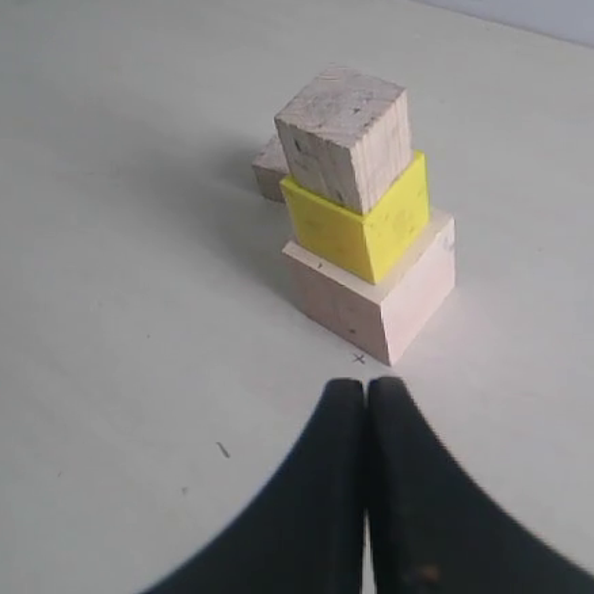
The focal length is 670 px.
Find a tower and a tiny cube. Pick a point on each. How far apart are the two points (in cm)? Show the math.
Tower: pixel (366, 228), depth ≈ 36.1 cm
Tiny cube: pixel (267, 167), depth ≈ 53.5 cm
Difference in the image plane ≈ 9.3 cm
Depth difference = 53.5 − 36.1 = 17.4 cm
Straight-line distance = √(difference in the image plane² + depth difference²) = √(9.3² + 17.4²) = 19.7 cm
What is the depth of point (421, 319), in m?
0.46
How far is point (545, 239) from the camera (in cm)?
50.4
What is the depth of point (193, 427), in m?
0.45
